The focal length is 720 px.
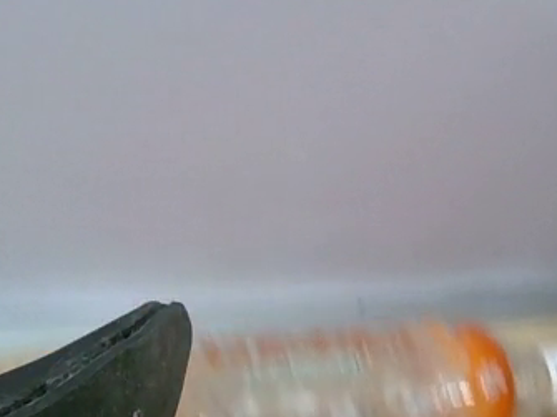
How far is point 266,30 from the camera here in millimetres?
257

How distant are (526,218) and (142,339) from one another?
10.99 inches

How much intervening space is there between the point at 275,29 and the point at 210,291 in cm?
15.1

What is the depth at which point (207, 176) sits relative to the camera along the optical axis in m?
0.306

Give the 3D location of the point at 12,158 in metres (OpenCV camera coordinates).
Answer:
(-0.095, -0.019, 0.286)

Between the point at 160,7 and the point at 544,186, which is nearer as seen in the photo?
the point at 160,7

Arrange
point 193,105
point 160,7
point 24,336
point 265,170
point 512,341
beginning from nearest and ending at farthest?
point 160,7
point 193,105
point 265,170
point 24,336
point 512,341

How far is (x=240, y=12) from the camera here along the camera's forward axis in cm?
25.1

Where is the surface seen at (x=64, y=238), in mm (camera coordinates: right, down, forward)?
(-87, 12, 321)

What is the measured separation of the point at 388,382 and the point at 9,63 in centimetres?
17.7

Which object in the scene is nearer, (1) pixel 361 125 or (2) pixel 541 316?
(1) pixel 361 125

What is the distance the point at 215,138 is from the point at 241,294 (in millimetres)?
104

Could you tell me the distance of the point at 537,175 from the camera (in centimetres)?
33.6

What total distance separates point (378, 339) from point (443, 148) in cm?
8.9

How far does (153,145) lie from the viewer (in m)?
0.290

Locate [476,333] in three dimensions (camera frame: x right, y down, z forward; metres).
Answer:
(0.085, 0.054, 0.298)

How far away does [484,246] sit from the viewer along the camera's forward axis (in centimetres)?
37.6

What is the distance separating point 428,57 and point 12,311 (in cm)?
21.2

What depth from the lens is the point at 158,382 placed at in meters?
0.137

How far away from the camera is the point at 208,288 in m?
0.360

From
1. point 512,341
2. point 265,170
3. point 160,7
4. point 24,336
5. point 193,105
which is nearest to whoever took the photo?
point 160,7

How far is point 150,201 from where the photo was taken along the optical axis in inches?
12.31
